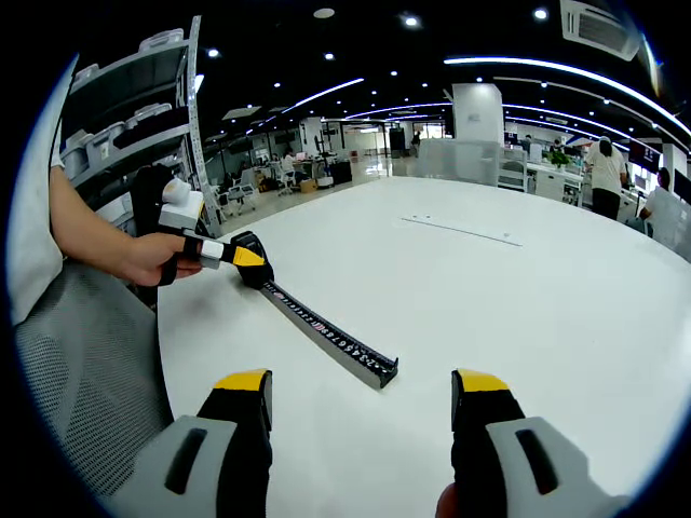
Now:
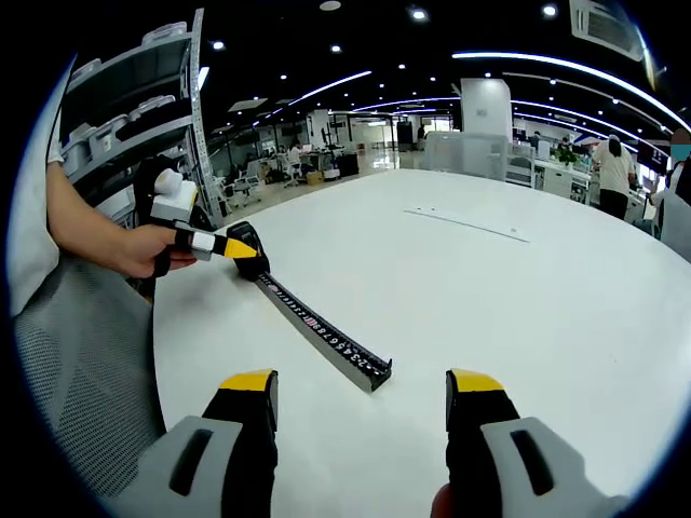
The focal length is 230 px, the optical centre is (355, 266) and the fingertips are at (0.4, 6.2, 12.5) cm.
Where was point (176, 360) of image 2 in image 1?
[185, 369]
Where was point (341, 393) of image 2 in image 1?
[348, 392]
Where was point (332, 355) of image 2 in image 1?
[340, 357]
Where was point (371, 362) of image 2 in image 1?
[378, 362]
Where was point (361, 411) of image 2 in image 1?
[367, 410]
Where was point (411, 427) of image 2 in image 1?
[416, 426]
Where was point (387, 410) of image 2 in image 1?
[392, 408]
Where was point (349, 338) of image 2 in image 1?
[356, 340]
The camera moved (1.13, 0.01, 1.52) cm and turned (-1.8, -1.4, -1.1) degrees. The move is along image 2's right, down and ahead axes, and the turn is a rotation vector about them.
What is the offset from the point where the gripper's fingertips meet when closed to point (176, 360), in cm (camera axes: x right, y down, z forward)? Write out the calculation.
In image 1: (185, 369)
Lens distortion: too large to triangulate
Depth: about 20.3 cm
Right of the camera: about -22.3 cm
Down from the camera: about 11.7 cm
From the fingertips = (right, down, depth) - fingertips = (-22.3, 11.7, 20.3) - (0.4, 6.2, 12.5) = (-22.7, 5.5, 7.8) cm
Between the fingers? no
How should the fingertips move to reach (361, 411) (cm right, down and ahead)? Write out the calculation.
In image 1: (367, 410)
Lens distortion: too large to triangulate
Depth: about 15.7 cm
Right of the camera: about 0.4 cm
Down from the camera: about 11.6 cm
From the fingertips = (right, down, depth) - fingertips = (0.4, 11.6, 15.7) - (0.4, 6.2, 12.5) = (0.0, 5.4, 3.2) cm
Between the fingers? no
